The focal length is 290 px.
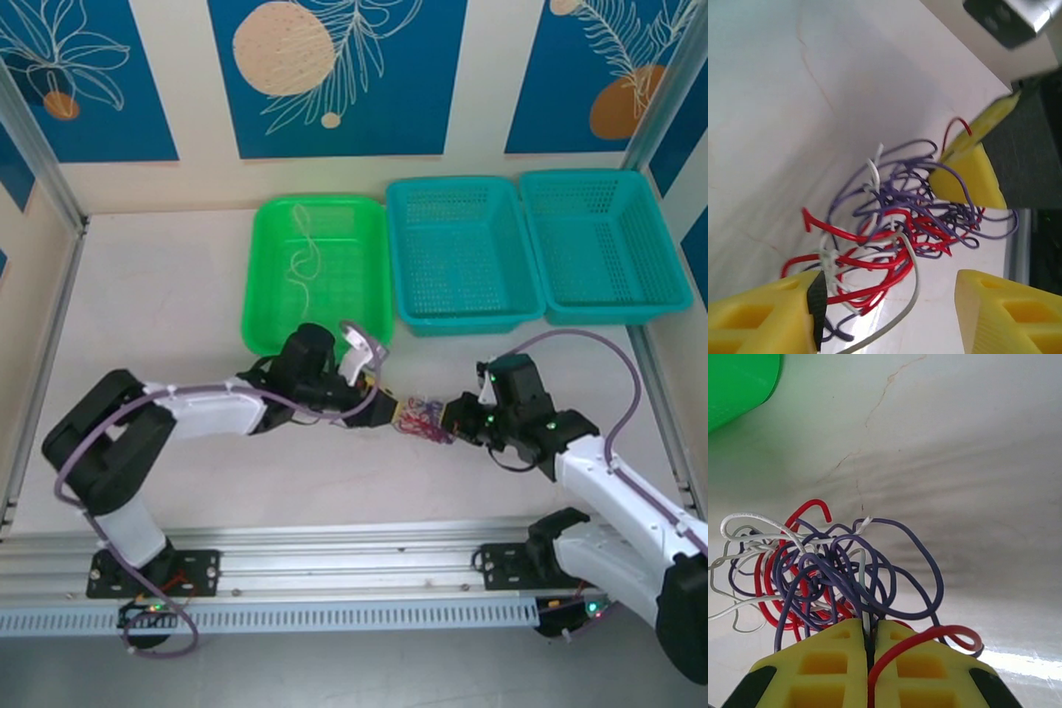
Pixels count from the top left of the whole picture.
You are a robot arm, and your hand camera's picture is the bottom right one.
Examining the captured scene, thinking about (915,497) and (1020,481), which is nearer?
(1020,481)

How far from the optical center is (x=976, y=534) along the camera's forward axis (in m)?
0.14

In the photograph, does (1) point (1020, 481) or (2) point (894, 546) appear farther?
(2) point (894, 546)

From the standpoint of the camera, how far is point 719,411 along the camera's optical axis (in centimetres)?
21.2

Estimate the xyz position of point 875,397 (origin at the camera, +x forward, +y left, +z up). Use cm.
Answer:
(16.9, 0.5, 7.8)

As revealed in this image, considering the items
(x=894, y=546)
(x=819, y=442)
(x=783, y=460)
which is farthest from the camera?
(x=783, y=460)

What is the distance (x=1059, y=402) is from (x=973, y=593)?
9.1cm

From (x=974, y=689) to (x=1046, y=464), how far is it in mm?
103

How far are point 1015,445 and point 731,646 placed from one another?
12.13 inches

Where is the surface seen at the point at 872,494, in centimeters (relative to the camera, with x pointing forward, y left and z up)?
(17.5, 0.7, 2.2)

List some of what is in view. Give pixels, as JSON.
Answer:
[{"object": "cables", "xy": [825, 575]}]

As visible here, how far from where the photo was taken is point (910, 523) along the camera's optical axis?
0.16m

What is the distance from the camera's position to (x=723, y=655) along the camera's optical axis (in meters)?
0.30

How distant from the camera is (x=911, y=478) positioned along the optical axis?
0.525 ft

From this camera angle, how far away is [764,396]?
215 mm

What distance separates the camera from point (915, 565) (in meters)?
0.16

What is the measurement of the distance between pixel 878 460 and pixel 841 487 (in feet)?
0.11

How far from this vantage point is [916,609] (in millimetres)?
164
